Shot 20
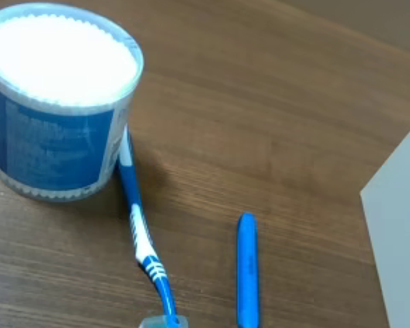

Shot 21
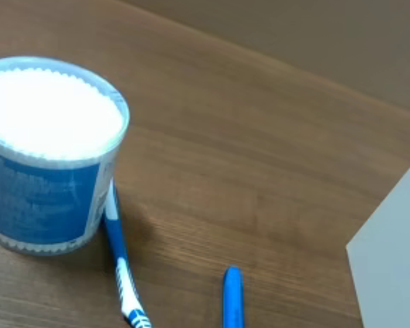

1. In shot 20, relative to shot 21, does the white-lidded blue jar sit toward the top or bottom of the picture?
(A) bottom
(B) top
B
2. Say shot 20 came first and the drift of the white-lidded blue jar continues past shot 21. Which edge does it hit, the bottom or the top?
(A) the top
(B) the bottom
B
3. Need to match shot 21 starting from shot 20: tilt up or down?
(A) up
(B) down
A
